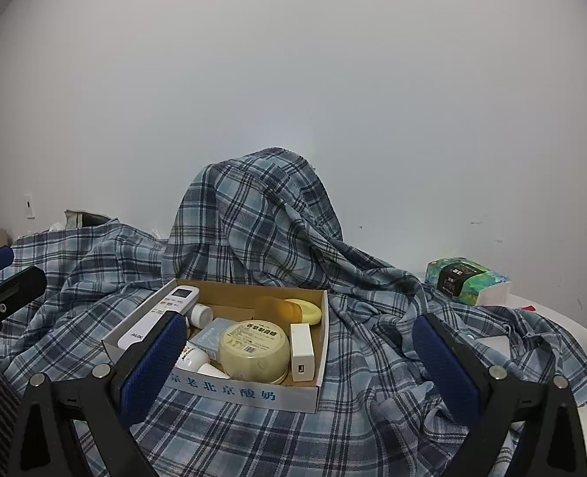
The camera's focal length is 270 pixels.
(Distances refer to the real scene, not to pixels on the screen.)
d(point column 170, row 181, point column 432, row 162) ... 53.9 cm.
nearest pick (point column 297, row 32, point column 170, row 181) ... Point column 297, row 32.
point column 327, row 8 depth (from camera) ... 38.7 cm.
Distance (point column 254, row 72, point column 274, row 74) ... 4.2 cm.
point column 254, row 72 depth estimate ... 44.9 cm.
